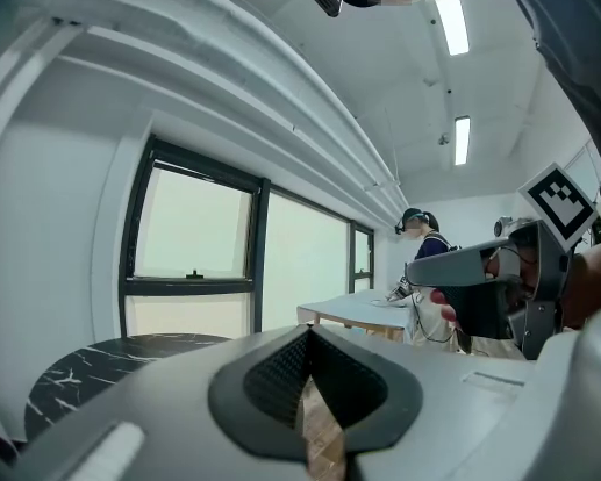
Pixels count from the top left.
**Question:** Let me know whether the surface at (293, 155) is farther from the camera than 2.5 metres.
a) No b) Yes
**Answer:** a

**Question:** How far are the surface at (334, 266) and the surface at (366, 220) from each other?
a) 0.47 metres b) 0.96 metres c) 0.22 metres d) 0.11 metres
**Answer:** b

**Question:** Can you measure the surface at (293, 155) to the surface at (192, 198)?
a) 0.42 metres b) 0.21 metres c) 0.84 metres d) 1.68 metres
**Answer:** c

